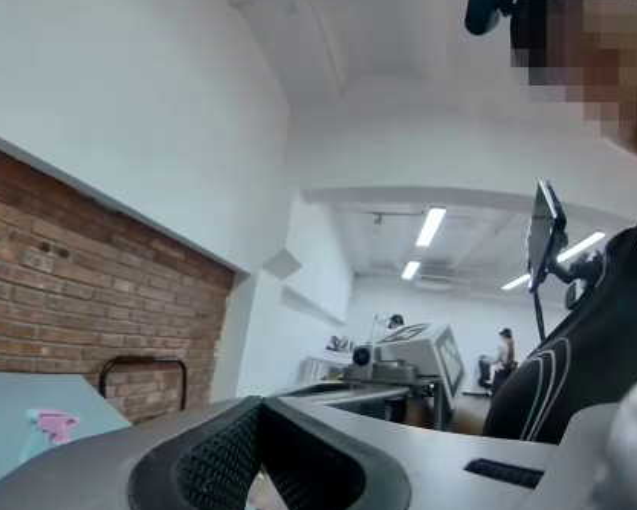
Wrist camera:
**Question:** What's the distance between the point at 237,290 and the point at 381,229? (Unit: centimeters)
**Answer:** 323.5 centimeters

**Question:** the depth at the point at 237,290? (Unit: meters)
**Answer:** 1.503 meters

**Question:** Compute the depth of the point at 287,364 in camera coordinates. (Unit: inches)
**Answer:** 106.7 inches

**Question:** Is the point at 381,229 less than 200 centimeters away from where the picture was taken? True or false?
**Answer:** False

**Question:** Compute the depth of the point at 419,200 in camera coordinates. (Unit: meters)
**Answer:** 1.731 meters

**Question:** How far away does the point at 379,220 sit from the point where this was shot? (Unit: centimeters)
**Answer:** 367.6 centimeters

